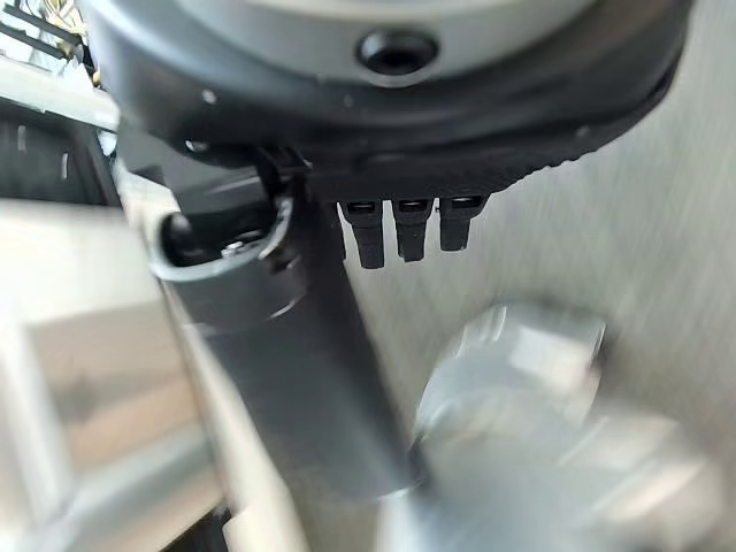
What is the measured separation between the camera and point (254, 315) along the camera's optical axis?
0.067 meters

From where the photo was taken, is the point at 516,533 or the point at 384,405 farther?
the point at 516,533

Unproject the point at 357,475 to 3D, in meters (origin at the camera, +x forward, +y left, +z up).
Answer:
(0.106, 0.003, -0.057)

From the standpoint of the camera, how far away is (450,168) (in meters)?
0.063

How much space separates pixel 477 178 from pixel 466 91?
0.024m

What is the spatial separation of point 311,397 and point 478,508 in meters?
0.151

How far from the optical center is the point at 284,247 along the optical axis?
0.063 metres

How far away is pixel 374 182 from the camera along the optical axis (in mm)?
70

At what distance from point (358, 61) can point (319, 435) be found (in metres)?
0.085

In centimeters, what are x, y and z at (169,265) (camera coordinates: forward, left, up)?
(6.4, 3.6, 0.4)

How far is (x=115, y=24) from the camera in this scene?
4.1 cm

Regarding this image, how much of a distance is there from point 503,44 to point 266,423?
0.091 meters

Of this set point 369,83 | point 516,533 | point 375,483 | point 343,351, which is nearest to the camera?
point 369,83

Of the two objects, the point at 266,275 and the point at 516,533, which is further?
the point at 516,533

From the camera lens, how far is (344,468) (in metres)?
0.103

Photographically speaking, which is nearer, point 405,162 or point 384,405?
point 405,162

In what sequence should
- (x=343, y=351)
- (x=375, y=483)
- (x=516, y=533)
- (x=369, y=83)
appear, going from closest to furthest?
(x=369, y=83) < (x=343, y=351) < (x=375, y=483) < (x=516, y=533)

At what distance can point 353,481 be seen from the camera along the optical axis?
107 millimetres

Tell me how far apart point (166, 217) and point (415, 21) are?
0.054m

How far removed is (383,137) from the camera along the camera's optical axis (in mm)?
53

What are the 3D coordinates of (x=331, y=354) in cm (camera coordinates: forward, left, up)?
(7.8, 0.8, -1.5)

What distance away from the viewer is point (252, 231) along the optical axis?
66 mm

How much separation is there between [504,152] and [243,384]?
7.1 cm
